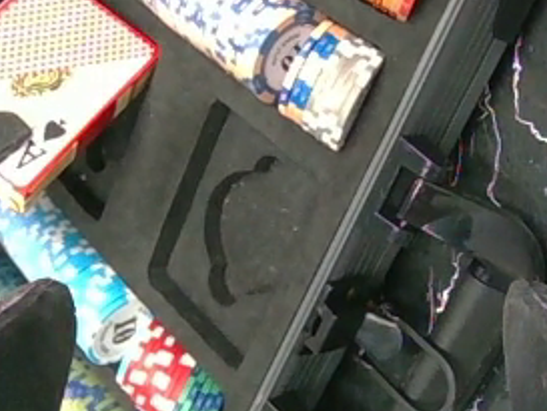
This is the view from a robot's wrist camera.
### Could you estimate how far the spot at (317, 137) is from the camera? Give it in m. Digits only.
0.309

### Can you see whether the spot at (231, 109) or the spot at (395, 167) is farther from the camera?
spot at (231, 109)

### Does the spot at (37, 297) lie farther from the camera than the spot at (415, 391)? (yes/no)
no

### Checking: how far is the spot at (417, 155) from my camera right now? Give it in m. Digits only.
0.292

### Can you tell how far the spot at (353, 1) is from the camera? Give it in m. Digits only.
0.304

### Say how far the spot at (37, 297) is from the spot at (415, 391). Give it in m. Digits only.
0.220

